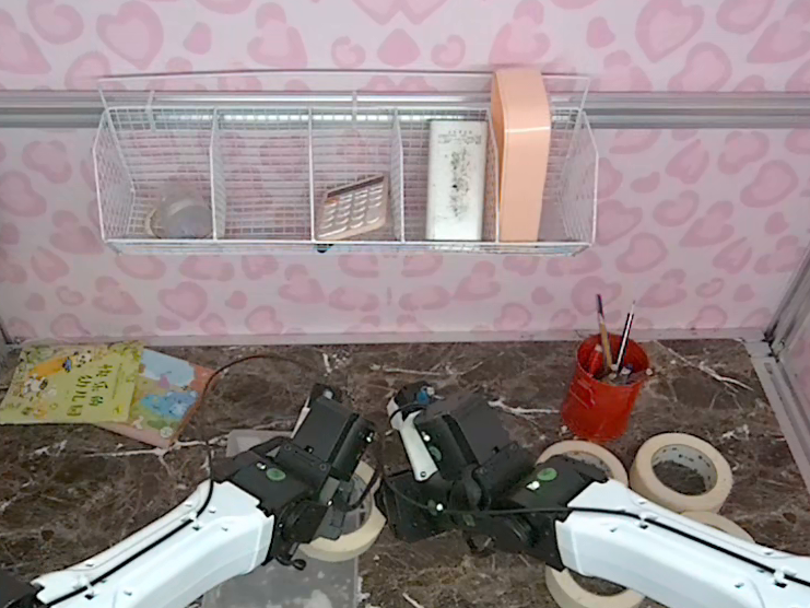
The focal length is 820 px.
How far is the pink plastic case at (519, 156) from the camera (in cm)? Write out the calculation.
Endpoints: (519, 68), (519, 243)
Actual span ≈ 18.3 cm
Span in the image = 243 - 68 = 175 px
Depth = focal length · actual span / span in the image = 820 · 18.3 / 175 = 85.7 cm
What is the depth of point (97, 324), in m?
1.26
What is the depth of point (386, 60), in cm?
95.5
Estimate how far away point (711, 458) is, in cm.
105.1
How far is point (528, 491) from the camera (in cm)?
64.1
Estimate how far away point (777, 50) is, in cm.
94.3
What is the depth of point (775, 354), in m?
1.25
